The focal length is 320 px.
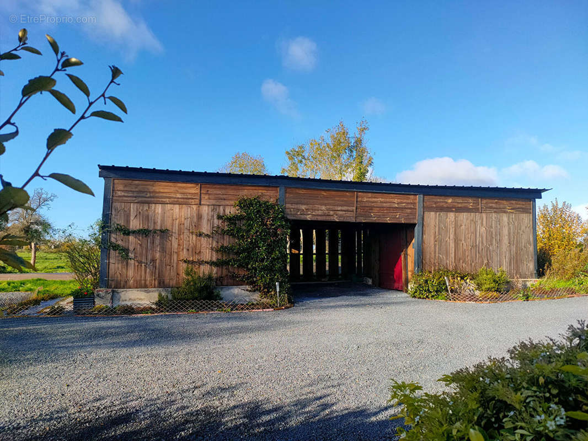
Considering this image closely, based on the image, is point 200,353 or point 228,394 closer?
point 228,394

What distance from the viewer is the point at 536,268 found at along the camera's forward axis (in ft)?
37.0

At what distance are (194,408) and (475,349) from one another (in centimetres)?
427

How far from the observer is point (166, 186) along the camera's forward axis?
27.9 ft

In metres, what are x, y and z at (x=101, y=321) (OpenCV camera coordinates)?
(-4.11, 2.15, 6.88)

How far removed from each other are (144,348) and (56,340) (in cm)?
169

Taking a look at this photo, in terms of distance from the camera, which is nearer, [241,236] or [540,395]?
[540,395]

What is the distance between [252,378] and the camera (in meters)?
3.85

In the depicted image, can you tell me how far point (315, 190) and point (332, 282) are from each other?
6.05 meters

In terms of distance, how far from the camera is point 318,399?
335 cm

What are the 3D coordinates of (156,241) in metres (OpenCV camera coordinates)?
(-3.57, 0.54, 8.38)

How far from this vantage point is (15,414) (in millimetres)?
3057

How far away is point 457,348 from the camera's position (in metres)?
5.11

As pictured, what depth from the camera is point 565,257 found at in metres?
11.7

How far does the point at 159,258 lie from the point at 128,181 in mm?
2135

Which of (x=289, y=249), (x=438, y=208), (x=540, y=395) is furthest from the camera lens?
(x=289, y=249)

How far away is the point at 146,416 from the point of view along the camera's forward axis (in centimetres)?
300

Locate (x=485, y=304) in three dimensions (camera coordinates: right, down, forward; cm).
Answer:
(533, 232, 897)

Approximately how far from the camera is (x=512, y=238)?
11156 mm

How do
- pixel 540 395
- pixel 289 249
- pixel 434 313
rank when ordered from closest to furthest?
pixel 540 395 → pixel 434 313 → pixel 289 249

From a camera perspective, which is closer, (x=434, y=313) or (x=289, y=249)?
(x=434, y=313)

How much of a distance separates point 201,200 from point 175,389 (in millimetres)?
5777

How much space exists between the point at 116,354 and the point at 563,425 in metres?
5.18
